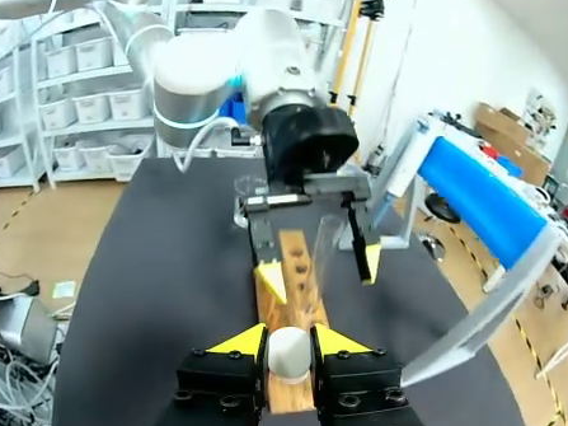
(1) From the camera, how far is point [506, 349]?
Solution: 1089 mm
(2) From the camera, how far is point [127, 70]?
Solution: 1422 mm
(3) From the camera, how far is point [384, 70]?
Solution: 2198 mm
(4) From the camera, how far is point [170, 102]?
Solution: 293 mm
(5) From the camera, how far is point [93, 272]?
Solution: 370 mm
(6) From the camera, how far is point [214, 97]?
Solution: 310 mm
